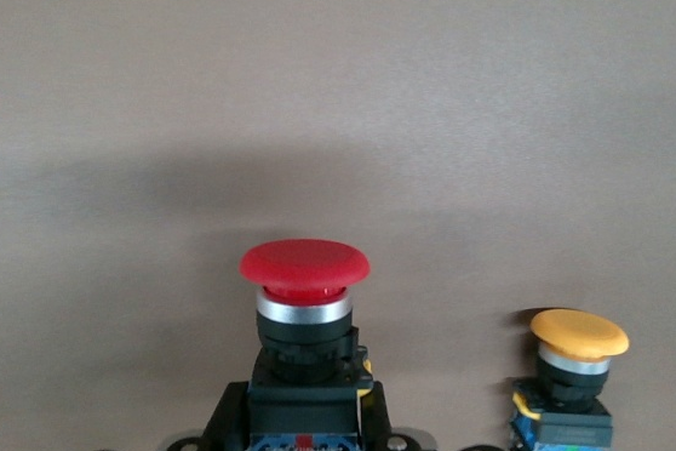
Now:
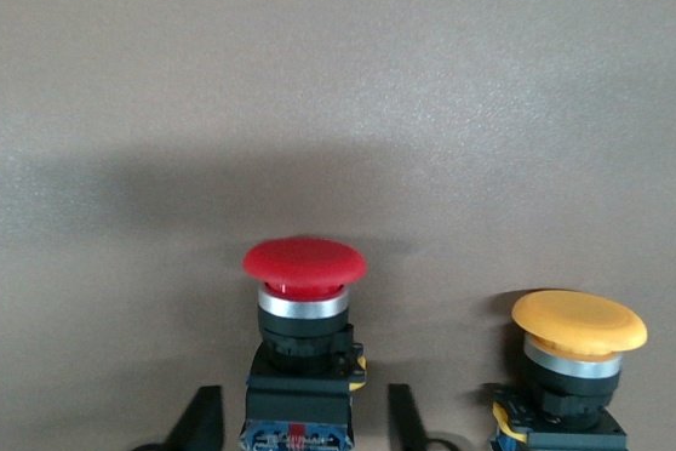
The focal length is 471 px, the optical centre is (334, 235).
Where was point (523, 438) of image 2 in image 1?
[538, 417]
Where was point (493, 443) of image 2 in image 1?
[512, 423]
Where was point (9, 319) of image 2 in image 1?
[146, 320]
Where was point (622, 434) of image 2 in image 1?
[608, 415]
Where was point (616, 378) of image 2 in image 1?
[605, 375]
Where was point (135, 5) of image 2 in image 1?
[260, 90]
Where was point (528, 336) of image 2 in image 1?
[542, 342]
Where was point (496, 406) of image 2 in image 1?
[516, 394]
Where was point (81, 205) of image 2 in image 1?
[209, 236]
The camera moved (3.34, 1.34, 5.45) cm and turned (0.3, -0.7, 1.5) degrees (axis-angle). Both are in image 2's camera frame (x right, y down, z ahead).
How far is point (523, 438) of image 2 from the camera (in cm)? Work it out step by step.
In image 1: (538, 417)
Lens distortion: small
With the camera's turn undone = (538, 417) rotated by (-0.3, 0.7, -1.5) degrees = (550, 415)
Shift in x = 550 - 523 = 27 px
Pixels from centre = 550 - 334 = 216 px
Depth = (focal length * move right - pixels from centre * move ahead) / shift = (471 * 3.34 - 216 * 5.45) / 27 = (1573.14 - 1177.2) / 27 = 395.94 / 27 = 14.7 cm
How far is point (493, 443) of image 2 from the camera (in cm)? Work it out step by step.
In image 1: (512, 423)
Lens distortion: small
With the camera's turn undone = (512, 423) rotated by (-0.3, 0.7, -1.5) degrees = (524, 422)
Shift in x = 524 - 493 = 31 px
Pixels from centre = 524 - 334 = 190 px
Depth = (focal length * move right - pixels from centre * move ahead) / shift = (471 * 3.34 - 190 * 5.45) / 31 = (1573.14 - 1035.5) / 31 = 537.64 / 31 = 17.3 cm
